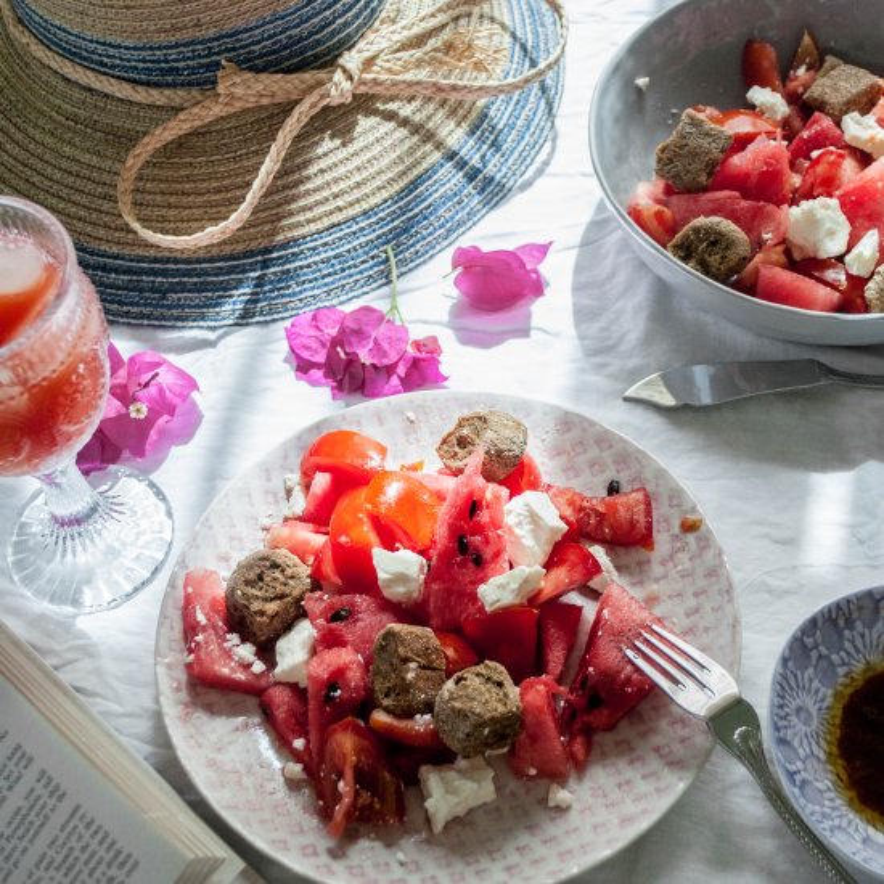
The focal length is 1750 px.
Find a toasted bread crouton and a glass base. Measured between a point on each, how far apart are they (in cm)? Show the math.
Toasted bread crouton: pixel (267, 595), depth: about 69.4 cm
Glass base: pixel (94, 545), depth: about 78.1 cm
Gap across the image: about 8.7 cm
Depth gap = 78.1 - 69.4 = 8.7 cm
Total distance = sqrt(gap across the image^2 + depth gap^2) = sqrt(8.7^2 + 8.7^2) = 12.3 cm
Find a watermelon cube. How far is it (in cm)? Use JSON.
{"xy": [465, 548], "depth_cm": 68.8}
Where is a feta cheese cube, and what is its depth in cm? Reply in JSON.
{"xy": [531, 527], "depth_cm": 69.6}
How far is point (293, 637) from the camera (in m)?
0.689
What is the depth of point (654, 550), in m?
0.717
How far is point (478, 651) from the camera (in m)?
0.687
